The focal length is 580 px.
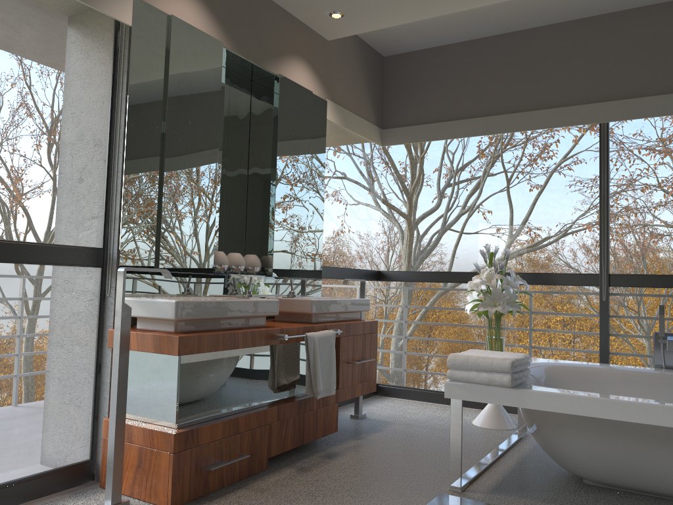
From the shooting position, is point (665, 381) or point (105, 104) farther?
point (105, 104)

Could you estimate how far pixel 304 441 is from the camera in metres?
3.23

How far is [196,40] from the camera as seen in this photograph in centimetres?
316

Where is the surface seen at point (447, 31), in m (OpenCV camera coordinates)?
(0.89, -1.73, 4.67)

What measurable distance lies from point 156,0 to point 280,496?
8.12 ft

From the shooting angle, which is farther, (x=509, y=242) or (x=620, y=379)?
(x=509, y=242)

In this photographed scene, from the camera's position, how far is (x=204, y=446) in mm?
2559

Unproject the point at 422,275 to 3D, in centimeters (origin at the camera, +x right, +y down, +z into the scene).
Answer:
(73, 25, 492)

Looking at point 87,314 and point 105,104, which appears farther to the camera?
point 105,104

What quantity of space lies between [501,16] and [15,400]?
6517 millimetres

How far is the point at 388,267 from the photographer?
1756 inches

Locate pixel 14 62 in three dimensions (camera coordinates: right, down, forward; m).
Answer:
(-2.43, -1.39, 4.40)

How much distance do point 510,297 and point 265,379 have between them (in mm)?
1923

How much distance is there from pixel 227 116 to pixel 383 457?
2.27 metres

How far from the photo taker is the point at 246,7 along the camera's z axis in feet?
11.7

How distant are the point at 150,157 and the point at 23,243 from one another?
75 centimetres

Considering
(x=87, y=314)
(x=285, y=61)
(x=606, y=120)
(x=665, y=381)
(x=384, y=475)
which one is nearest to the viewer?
(x=384, y=475)

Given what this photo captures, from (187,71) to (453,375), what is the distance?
81.8 inches

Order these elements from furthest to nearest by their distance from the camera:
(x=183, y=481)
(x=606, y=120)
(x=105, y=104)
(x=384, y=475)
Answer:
(x=105, y=104)
(x=606, y=120)
(x=384, y=475)
(x=183, y=481)

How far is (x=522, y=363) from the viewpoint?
272 cm

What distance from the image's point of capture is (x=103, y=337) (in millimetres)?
2750

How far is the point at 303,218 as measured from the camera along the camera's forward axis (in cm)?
404

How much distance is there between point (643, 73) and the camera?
4144 millimetres
